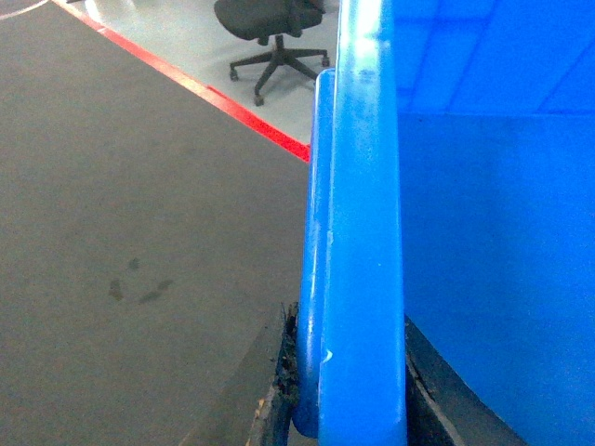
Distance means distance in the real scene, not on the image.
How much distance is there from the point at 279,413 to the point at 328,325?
20 mm

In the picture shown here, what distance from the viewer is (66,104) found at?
2.375 ft

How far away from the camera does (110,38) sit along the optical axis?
2.877 feet

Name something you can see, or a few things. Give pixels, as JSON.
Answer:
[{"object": "office chair", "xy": [271, 32]}]

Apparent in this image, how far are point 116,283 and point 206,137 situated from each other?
291 millimetres

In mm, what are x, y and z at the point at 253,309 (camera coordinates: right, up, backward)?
(-55, -80, -387)

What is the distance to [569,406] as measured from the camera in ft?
0.689

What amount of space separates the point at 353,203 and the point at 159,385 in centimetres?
33.0

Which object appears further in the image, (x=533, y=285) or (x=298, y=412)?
(x=533, y=285)

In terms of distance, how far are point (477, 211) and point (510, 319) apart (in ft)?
0.245

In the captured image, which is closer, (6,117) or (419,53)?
(419,53)

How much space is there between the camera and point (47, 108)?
71.9cm

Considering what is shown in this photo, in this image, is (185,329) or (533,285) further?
(185,329)

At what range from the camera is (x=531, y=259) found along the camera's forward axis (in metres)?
0.247

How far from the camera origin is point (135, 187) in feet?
1.792

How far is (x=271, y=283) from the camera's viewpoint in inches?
16.04

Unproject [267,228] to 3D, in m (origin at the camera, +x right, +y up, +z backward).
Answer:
(-0.049, 0.005, -0.463)

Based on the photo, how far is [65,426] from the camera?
32.1 centimetres
